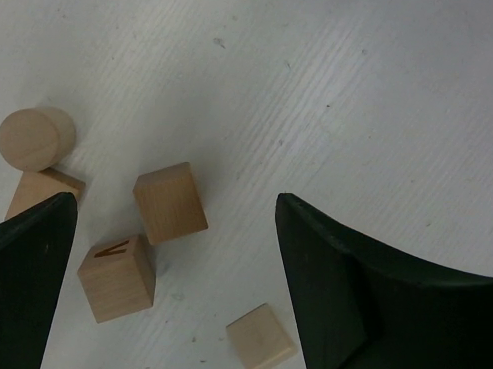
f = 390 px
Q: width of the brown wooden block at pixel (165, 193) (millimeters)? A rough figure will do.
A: 31 millimeters.
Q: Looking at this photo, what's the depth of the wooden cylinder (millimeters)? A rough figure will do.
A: 186 millimeters.
